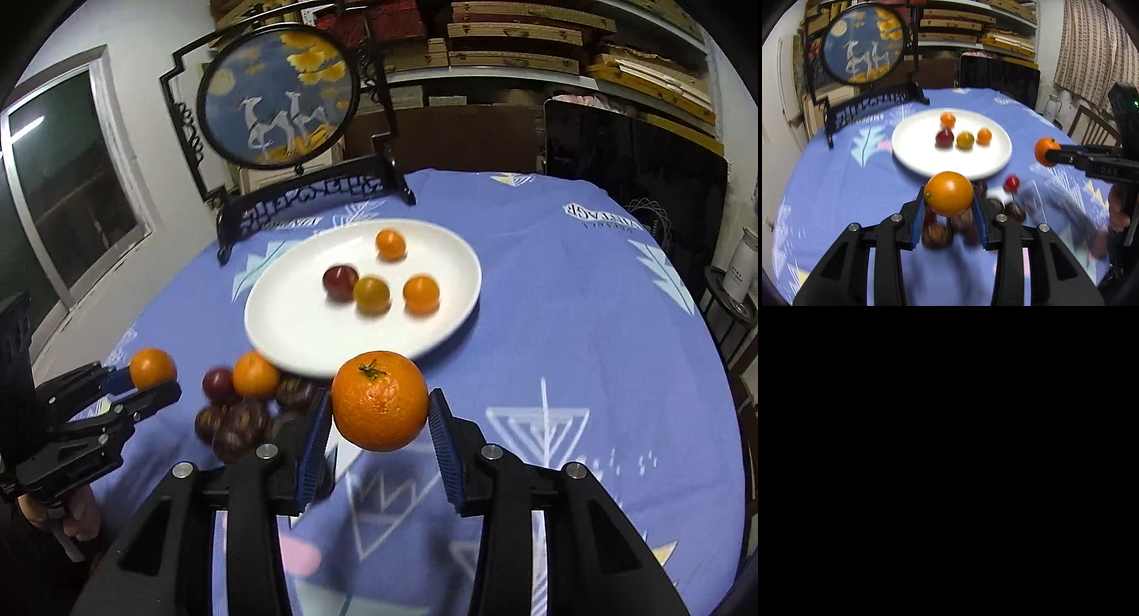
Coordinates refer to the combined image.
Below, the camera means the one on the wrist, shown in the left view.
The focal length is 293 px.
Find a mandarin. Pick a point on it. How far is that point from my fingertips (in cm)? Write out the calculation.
Where the fingertips would meet: pixel (384, 403), depth ≈ 12.9 cm
Mandarin: pixel (380, 401), depth ≈ 10.9 cm
Ahead = object depth − fingertip depth = 10.9 − 12.9 = -2.0 cm
Right of the fingertips ≈ -0.2 cm
Down from the fingertips ≈ -0.7 cm
Total distance = √(ahead² + right² + down²) = √((-2.0)² + (-0.2)² + (-0.7)²) = 2.1 cm
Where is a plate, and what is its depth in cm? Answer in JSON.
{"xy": [288, 321], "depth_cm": 30.9}
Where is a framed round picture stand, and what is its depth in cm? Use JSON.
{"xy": [279, 94], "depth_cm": 38.0}
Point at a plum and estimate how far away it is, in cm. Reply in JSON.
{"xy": [219, 385], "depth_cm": 23.3}
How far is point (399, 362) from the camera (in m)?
0.121
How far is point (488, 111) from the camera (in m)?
0.866
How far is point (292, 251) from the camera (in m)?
0.371
